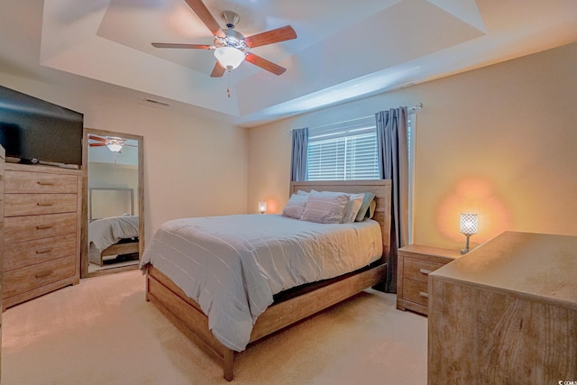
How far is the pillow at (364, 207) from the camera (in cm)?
322.1
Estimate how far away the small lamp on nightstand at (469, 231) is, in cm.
257.6
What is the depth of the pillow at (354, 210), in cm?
309.4
